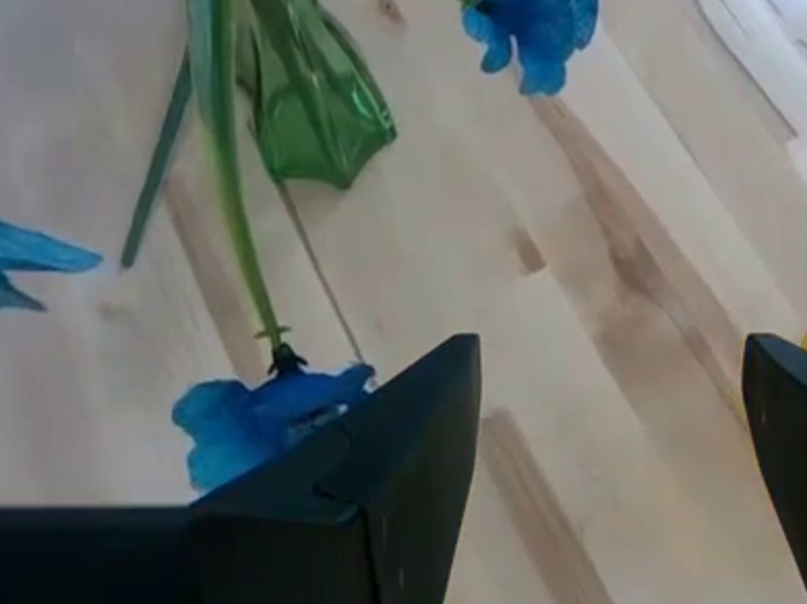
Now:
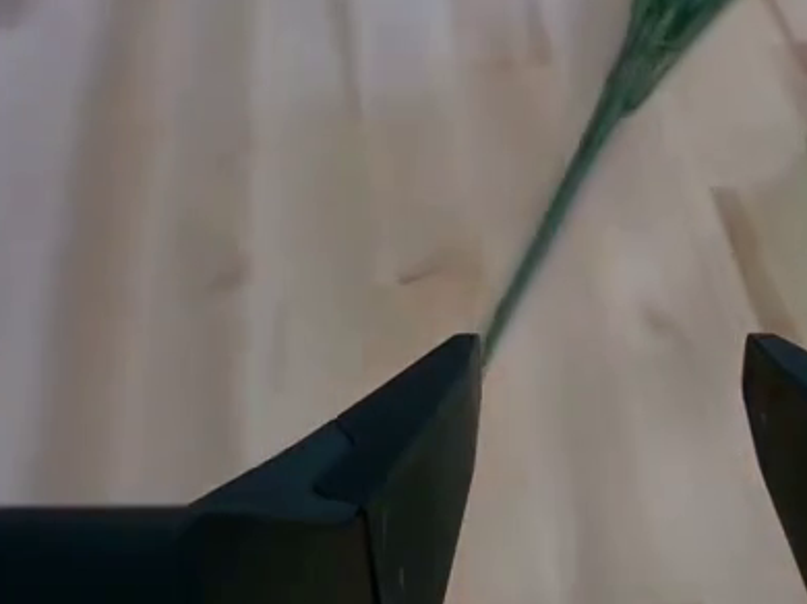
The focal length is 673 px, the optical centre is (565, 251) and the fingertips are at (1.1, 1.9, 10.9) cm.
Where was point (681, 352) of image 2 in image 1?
[135, 333]
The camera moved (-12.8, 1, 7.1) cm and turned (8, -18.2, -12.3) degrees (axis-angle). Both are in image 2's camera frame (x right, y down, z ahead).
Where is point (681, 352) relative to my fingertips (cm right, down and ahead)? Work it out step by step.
Match in image 1: (135, 333)
Lens distortion: small
With the camera's turn undone = (135, 333) rotated by (-8, 18.2, 12.3) degrees = (371, 351)
Parallax in x = 371 - 681 = -310 px
Pixels from centre = 371 - 565 = -194 px
Depth = (focal length × move right - pixels from centre × move ahead) / parallax = (673 × (-12.8) - (-194) × 7.1) / (-310) = (-8614.4 - (-1377.4)) / (-310) = -7237 / (-310) = 23.3 cm
Right of the camera = (x - centre x) × depth / focal length = (681 - 565) × 23.3 / 673 = 4.0 cm
Down from the camera = (y - centre y) × depth / focal length = (352 - 251) × 23.3 / 673 = 3.5 cm
From the fingertips = (right, down, depth) - fingertips = (4.0, 3.5, 23.3) - (1.1, 1.9, 10.9) = (2.9, 1.6, 12.4) cm
Between the fingers? no
